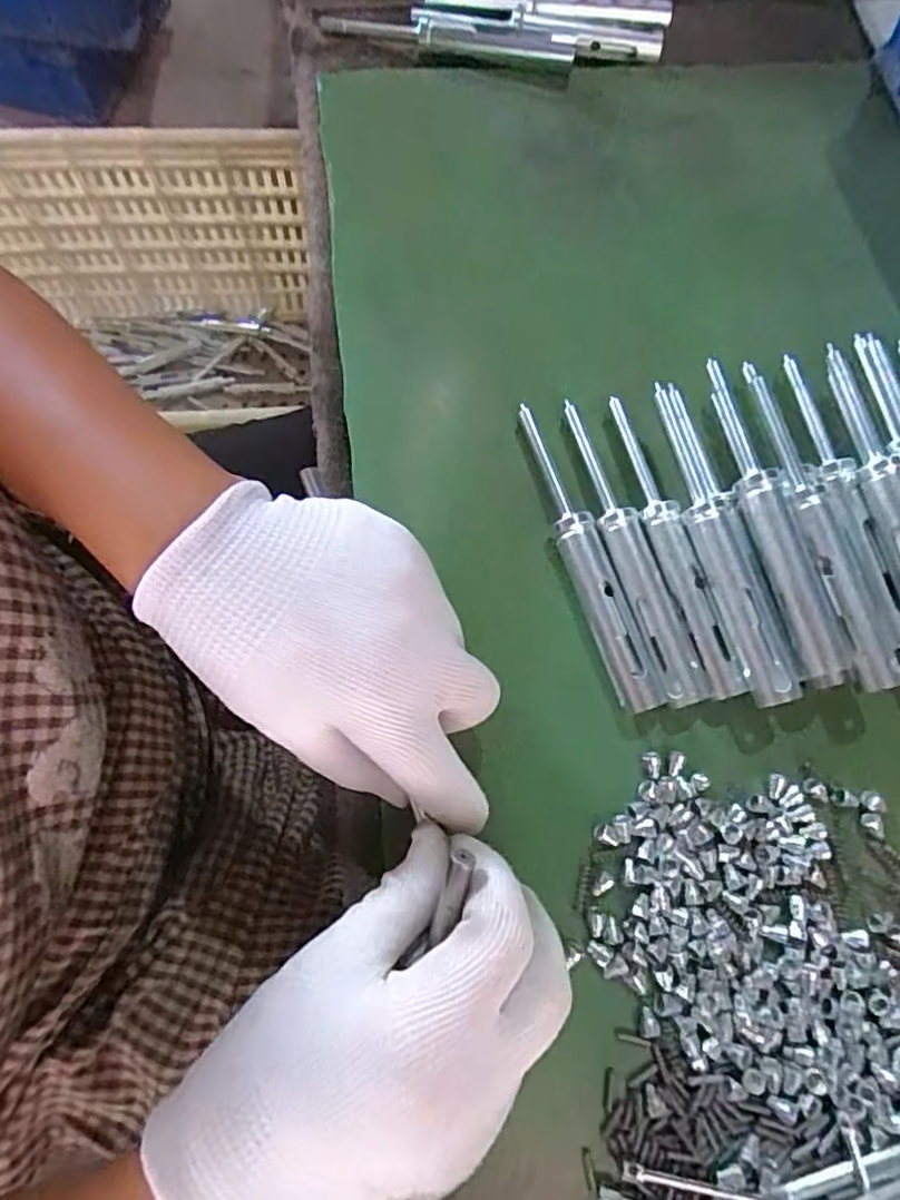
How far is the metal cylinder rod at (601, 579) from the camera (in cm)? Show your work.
Endpoints: (521, 405), (647, 711)
Actual size ≈ 14.5 cm
Apparent size = √((647 − 521)² + (711 − 405)²) = 331 px
Focal length ≈ 670 px
Distance from the camera = focal length × actual size / apparent size = 670 × 14.5 / 331 = 29.4 cm
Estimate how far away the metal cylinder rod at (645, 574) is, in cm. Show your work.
Endpoints: (568, 401), (692, 704)
Actual size ≈ 14.5 cm
Apparent size = √((692 − 568)² + (704 − 401)²) = 327 px
Distance from the camera = focal length × actual size / apparent size = 670 × 14.5 / 327 = 29.7 cm
